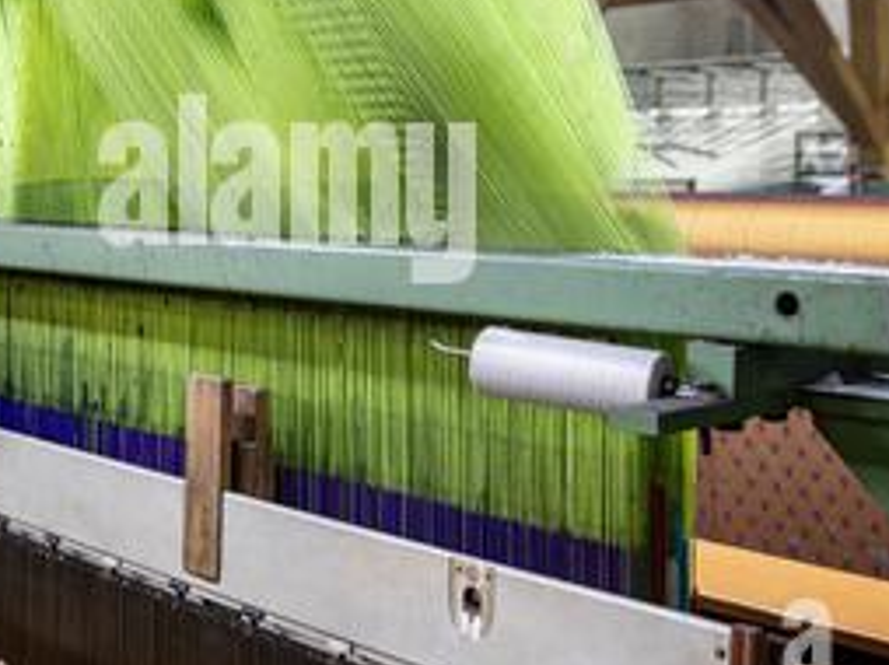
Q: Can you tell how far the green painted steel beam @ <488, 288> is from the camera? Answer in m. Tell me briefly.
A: Roughly 3.1 meters from the viewpoint.
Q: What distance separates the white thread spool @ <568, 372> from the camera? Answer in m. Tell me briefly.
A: Roughly 2.8 meters from the viewpoint.
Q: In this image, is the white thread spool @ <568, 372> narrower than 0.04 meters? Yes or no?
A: no
